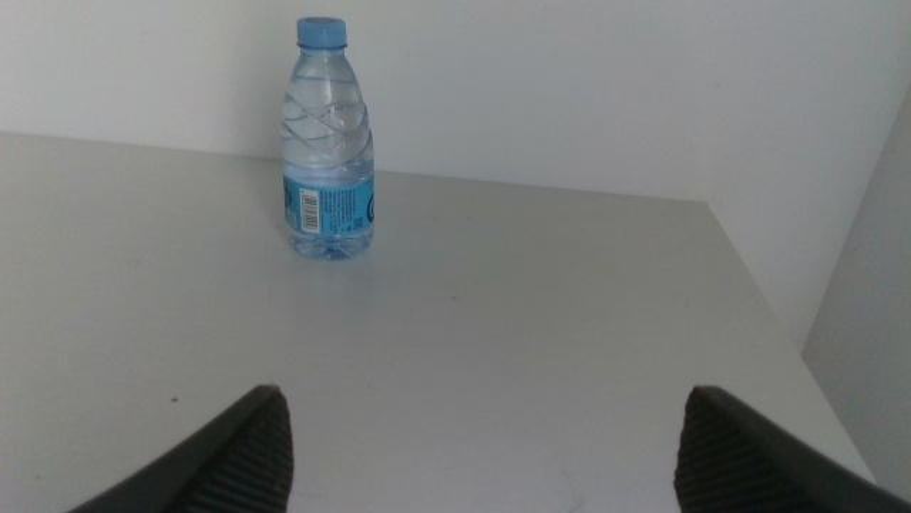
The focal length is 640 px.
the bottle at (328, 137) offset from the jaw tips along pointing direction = 0.352 m.
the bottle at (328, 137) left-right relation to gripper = Left.
